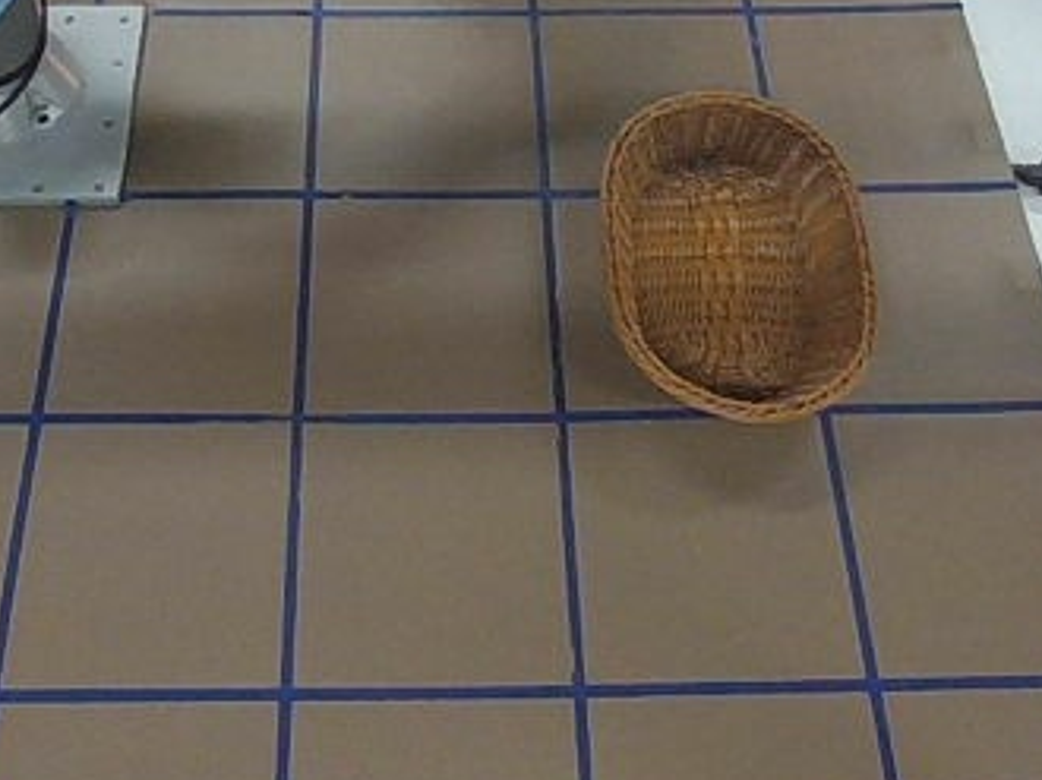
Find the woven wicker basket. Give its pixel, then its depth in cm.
(740, 247), 112.7 cm
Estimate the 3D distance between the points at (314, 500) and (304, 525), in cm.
2.4
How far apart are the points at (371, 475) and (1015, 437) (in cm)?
58.0
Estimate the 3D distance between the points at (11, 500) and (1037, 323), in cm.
96.3
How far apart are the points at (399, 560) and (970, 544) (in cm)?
49.1
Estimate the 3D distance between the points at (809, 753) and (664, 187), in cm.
52.5
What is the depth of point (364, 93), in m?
1.247
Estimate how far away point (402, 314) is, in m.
1.116
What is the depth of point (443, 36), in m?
1.284
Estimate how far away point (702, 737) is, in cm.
92.9
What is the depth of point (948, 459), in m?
1.035
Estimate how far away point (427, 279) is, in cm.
113.3
